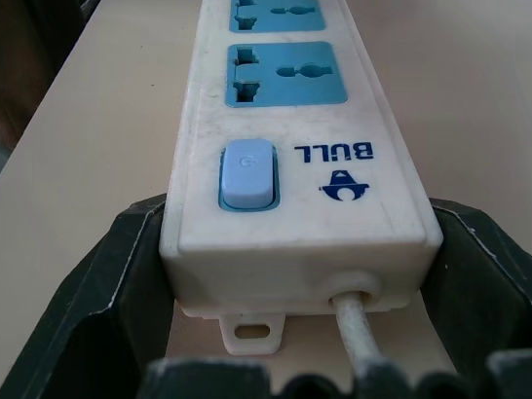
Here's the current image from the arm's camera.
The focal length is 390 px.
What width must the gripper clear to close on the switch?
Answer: 1.0 cm
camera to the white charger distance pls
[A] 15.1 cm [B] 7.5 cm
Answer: [B]
